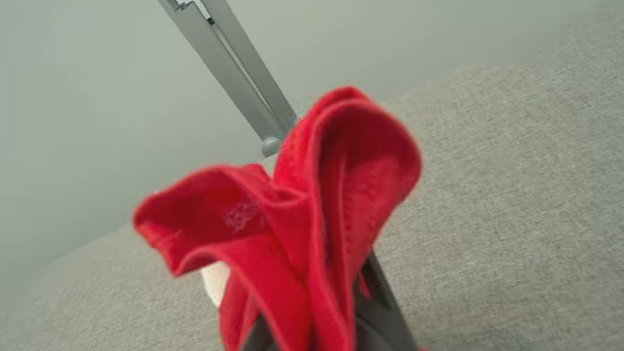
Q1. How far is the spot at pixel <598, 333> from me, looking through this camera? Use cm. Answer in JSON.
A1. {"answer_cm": 16}

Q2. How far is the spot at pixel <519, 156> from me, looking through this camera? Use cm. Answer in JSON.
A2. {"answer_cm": 25}

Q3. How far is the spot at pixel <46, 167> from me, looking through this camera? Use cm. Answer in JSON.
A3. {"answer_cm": 69}

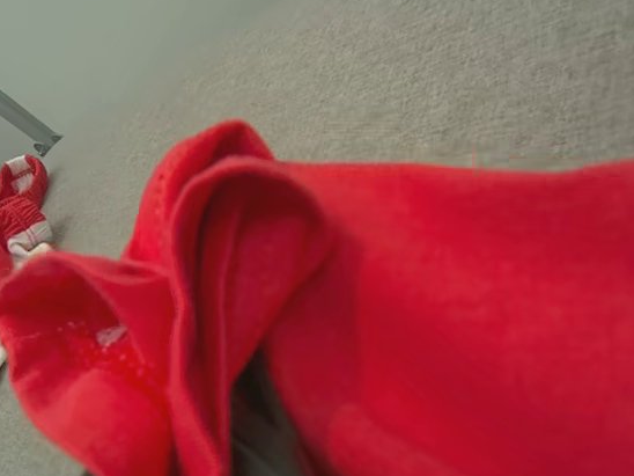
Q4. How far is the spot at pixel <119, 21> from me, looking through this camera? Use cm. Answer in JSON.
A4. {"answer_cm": 72}

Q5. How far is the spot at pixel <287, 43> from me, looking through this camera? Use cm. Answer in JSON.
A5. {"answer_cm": 31}

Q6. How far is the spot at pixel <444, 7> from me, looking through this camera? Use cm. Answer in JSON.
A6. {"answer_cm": 24}

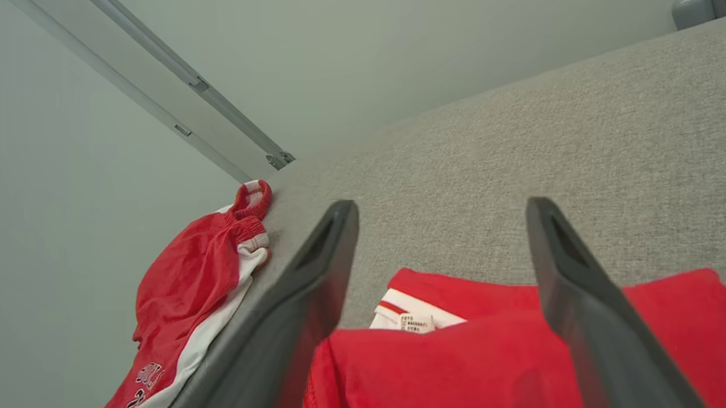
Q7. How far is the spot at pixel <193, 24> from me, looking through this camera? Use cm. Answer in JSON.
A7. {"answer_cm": 86}

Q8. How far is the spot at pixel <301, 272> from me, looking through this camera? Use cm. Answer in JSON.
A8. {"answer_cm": 9}

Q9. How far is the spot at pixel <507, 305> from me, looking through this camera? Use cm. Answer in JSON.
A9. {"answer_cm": 20}

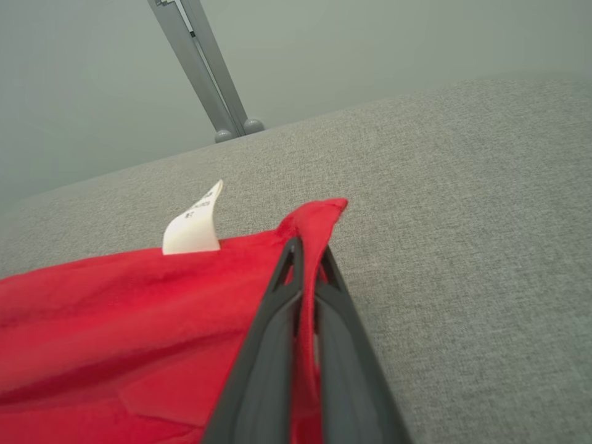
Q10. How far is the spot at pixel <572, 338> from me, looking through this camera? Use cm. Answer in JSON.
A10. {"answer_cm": 13}

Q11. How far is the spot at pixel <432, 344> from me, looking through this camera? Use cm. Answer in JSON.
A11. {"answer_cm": 14}

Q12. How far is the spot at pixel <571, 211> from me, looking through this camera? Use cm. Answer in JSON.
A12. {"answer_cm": 17}

